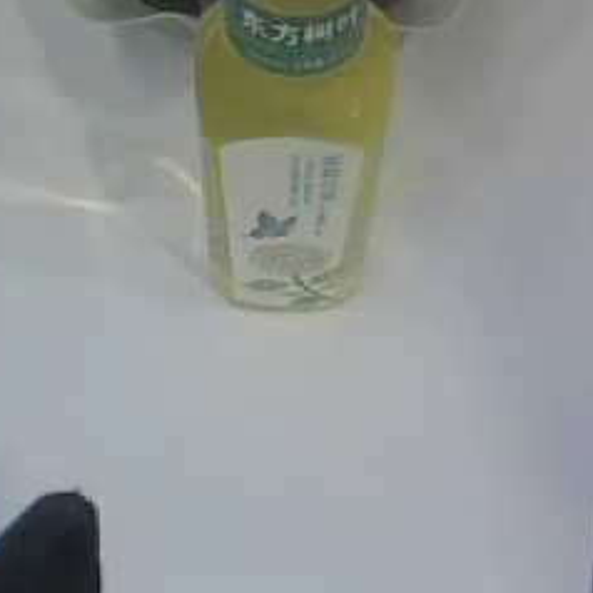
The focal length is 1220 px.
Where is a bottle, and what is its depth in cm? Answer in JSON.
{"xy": [292, 46], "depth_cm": 33.3}
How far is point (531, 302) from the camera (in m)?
0.48
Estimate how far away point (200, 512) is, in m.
0.44
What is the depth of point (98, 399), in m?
0.45
